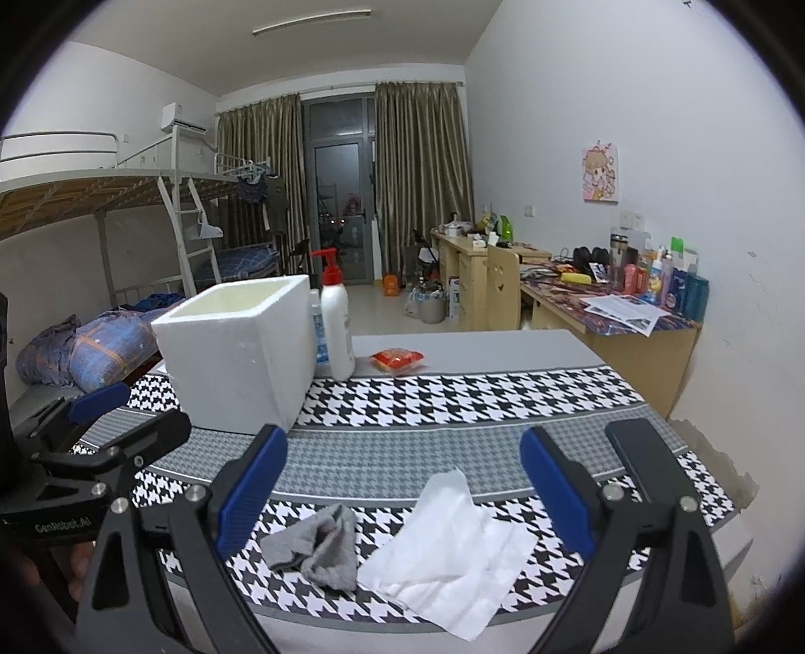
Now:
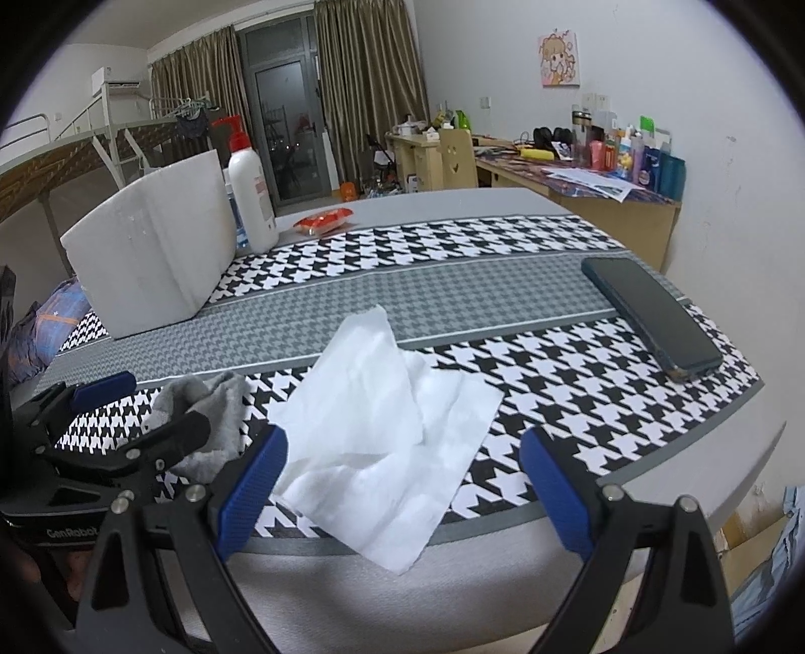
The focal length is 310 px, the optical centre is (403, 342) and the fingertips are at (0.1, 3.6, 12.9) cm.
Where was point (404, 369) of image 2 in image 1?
[477, 521]
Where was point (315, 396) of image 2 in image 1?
[419, 537]
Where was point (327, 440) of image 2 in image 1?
[427, 566]
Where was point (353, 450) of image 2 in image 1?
[444, 573]
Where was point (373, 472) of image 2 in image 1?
[455, 585]
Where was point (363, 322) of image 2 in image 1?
[449, 483]
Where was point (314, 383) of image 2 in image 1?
[417, 527]
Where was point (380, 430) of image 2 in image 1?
[461, 560]
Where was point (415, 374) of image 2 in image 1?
[483, 524]
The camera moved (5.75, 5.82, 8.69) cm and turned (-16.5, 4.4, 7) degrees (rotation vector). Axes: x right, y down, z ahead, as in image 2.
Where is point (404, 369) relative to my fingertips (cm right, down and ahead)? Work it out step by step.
Same point in image 1: (477, 521)
Lens distortion: too large to triangulate
Depth: about 17.6 cm
Right of the camera = (x - centre x) * depth / focal length = (404 - 403) * 17.6 / 310 = 0.1 cm
Down from the camera = (y - centre y) * depth / focal length = (369 - 342) * 17.6 / 310 = 1.5 cm
Offset = (right, down, depth) - fingertips = (0.1, 1.5, 17.6) - (0.1, 3.6, 12.9) = (0.0, -2.1, 4.7) cm
Between the fingers? no
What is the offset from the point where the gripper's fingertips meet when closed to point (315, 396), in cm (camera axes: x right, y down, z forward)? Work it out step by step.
Same point in image 1: (419, 537)
Lens distortion: too large to triangulate
Depth: about 15.8 cm
Right of the camera = (x - centre x) * depth / focal length = (315 - 403) * 15.8 / 310 = -4.5 cm
Down from the camera = (y - centre y) * depth / focal length = (396 - 342) * 15.8 / 310 = 2.8 cm
Offset = (right, down, depth) - fingertips = (-4.5, 2.8, 15.8) - (0.1, 3.6, 12.9) = (-4.6, -0.8, 2.9) cm
Between the fingers? no
